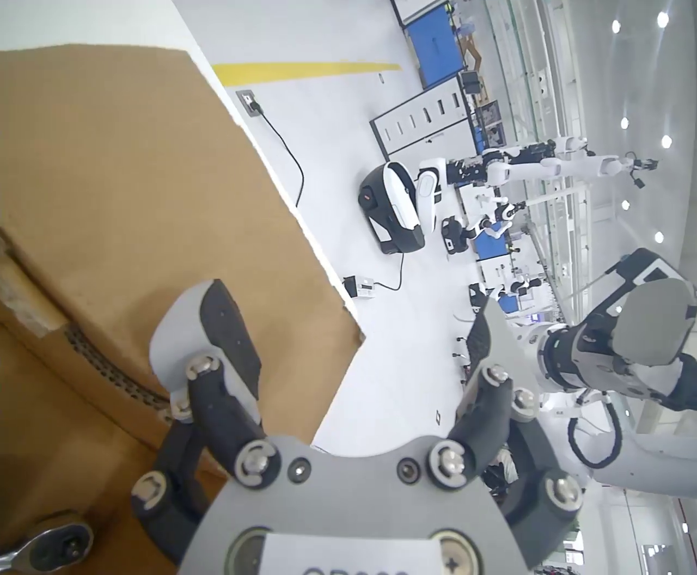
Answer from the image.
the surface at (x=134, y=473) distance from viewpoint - 0.19 m
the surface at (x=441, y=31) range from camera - 5.04 m
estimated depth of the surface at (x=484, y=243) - 7.03 m
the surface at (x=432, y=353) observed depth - 2.75 m
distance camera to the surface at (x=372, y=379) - 1.68 m
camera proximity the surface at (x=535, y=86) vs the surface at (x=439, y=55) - the surface at (x=439, y=55)
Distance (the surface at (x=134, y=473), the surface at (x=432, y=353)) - 2.80 m
